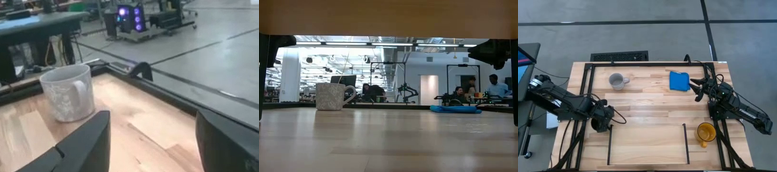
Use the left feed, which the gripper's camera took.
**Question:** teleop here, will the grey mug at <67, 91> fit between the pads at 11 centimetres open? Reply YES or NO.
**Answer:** YES

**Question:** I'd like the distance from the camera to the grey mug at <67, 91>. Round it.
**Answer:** 21 inches

